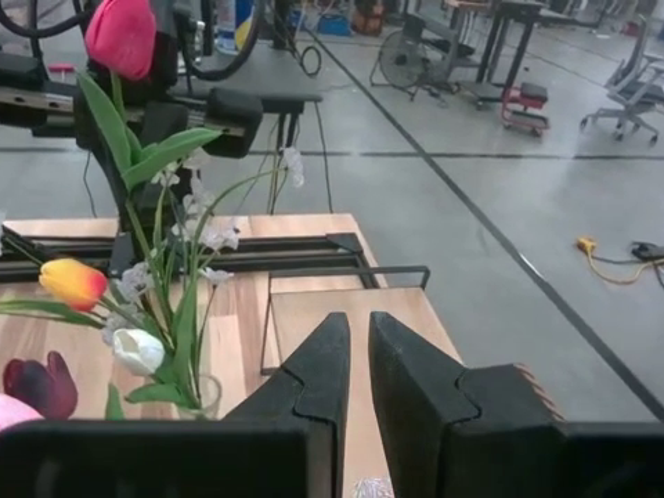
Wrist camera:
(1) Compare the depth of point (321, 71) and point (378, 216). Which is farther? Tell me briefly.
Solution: Probably point (321, 71).
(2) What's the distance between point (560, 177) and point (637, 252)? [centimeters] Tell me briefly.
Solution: Close to 92 centimetres.
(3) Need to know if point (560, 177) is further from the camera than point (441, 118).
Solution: Nope
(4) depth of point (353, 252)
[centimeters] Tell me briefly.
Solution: 85 centimetres, roughly.
